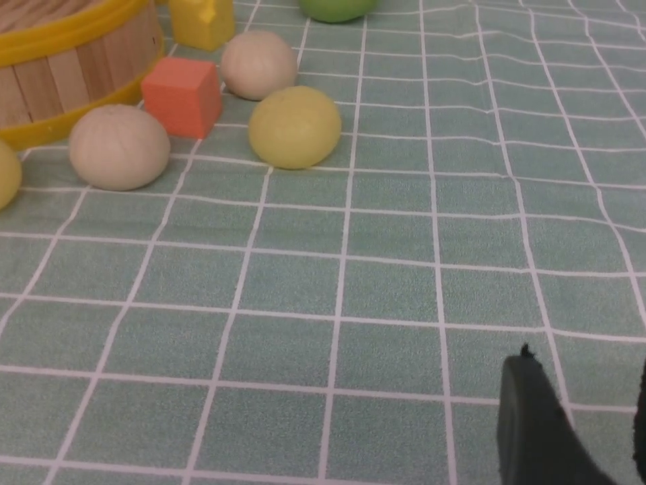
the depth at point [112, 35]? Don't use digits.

thirty-eight centimetres

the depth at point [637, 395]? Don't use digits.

twenty-three centimetres

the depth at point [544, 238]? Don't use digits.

thirty centimetres

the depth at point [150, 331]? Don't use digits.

twenty-seven centimetres

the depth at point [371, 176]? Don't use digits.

thirty-five centimetres

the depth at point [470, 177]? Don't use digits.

thirty-four centimetres

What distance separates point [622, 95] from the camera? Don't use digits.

forty-one centimetres

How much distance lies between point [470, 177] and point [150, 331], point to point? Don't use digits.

nineteen centimetres

